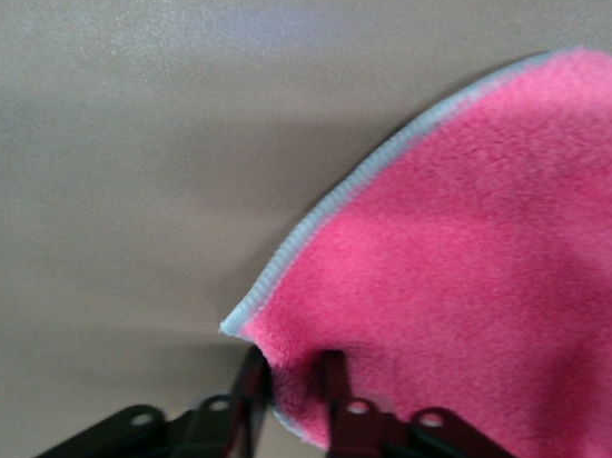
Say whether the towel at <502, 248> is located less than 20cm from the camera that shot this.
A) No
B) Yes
B) Yes
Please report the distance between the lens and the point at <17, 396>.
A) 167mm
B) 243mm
A) 167mm
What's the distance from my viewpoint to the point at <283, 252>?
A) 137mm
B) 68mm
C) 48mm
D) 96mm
A) 137mm
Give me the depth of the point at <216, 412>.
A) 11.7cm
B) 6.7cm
A) 11.7cm
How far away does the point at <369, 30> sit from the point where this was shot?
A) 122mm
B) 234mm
A) 122mm
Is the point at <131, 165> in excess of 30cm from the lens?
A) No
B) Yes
A) No
